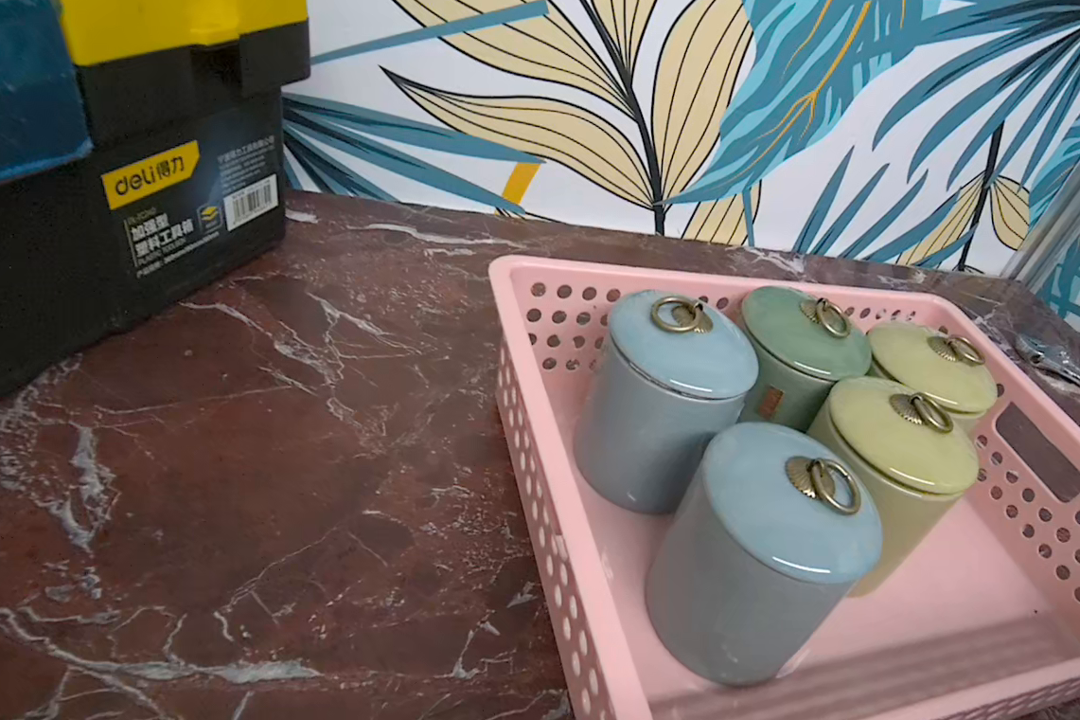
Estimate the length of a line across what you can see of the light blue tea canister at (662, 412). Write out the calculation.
Actual size ≈ 10.9 cm
Edge pixels: (635, 509), (696, 298)
Size in pixels = √((696 − 635)² + (509 − 298)²) = 220 px
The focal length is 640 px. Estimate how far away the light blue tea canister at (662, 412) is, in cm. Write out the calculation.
Distance = focal length × actual size / size in pixels = 640 × 10.9 / 220 = 31.7 cm
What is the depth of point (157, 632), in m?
0.242
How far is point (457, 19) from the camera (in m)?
0.466
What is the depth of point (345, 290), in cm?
41.2
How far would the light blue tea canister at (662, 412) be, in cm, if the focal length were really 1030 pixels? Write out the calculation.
Distance = focal length × actual size / size in pixels = 1030 × 10.9 / 220 = 51.0 cm
